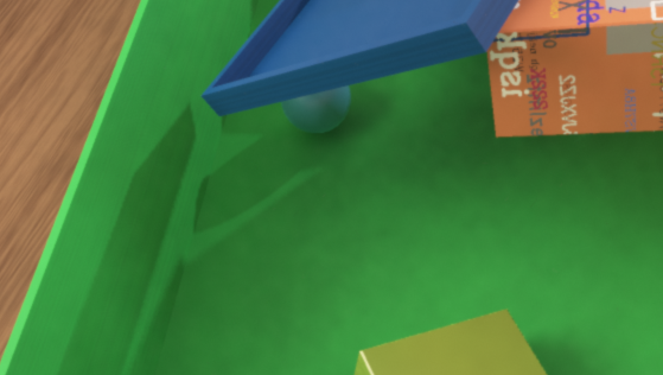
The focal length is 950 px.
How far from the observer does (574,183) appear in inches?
20.60

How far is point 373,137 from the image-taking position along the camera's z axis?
1.911 ft

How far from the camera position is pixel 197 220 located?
57.3cm

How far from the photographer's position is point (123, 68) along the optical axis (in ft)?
1.620

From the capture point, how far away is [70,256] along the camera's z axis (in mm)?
435

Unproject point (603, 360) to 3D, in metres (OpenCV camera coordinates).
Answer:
(0.130, 0.083, 0.452)

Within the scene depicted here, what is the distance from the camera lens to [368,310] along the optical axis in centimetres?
50.3

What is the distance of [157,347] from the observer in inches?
20.22

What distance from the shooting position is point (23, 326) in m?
0.398

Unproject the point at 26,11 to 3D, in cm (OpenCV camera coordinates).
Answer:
(-24.0, -13.8, 76.3)

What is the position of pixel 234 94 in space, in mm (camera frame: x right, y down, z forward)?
(-49, -47, 481)

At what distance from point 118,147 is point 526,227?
218mm

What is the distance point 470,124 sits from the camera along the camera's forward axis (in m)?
0.570
